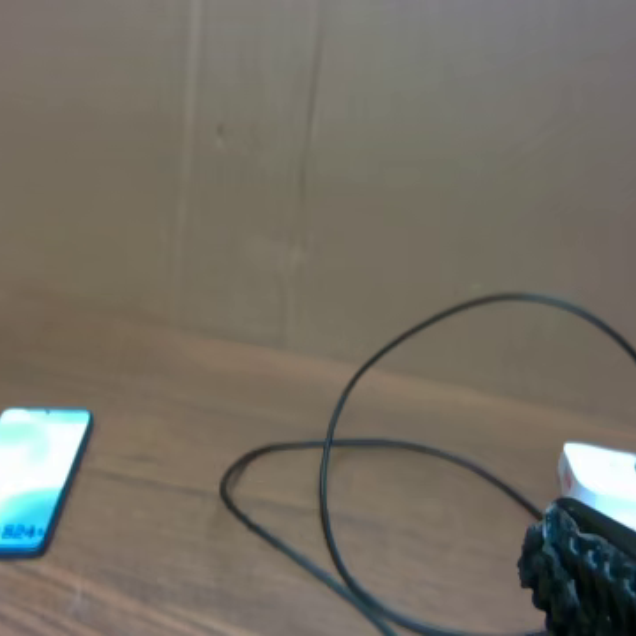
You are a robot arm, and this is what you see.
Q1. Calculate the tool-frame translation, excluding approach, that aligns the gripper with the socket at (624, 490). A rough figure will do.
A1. Go 0.23 m right and 0.19 m down.

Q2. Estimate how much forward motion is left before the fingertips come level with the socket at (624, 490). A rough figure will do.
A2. Estimated 0.22 m.

